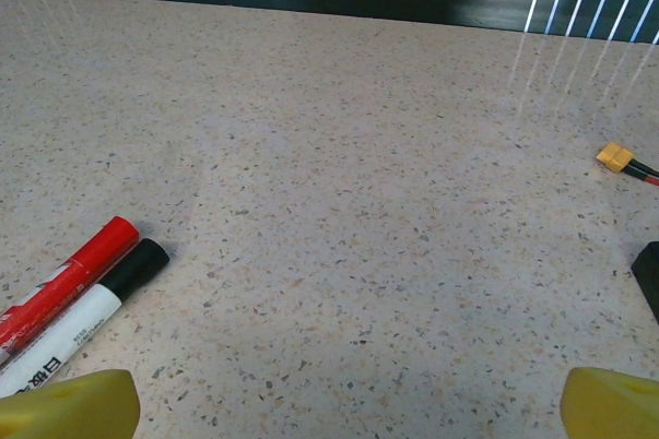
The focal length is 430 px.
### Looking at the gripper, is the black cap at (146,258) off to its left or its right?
left

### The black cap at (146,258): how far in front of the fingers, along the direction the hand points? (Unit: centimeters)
10.9 cm

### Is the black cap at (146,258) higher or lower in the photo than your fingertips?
higher

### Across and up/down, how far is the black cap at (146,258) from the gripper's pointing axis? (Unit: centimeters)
left by 9.5 cm / down by 2.9 cm

